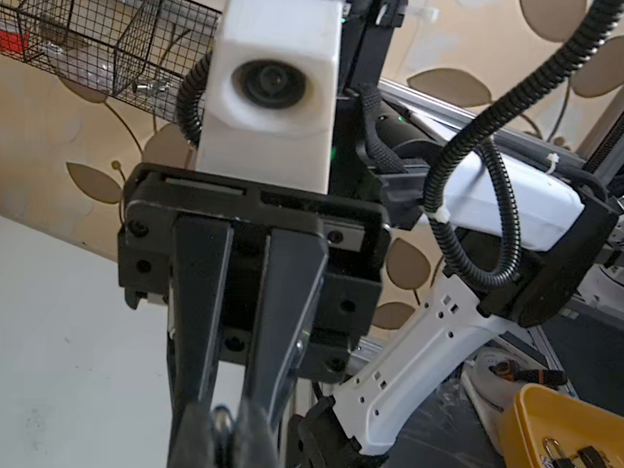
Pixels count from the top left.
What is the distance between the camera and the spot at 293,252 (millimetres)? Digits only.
160
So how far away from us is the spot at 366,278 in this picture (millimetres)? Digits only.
189
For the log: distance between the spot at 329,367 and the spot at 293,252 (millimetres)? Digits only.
63
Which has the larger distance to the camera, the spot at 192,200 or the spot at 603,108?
spot at 603,108
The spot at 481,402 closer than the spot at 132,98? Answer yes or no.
no
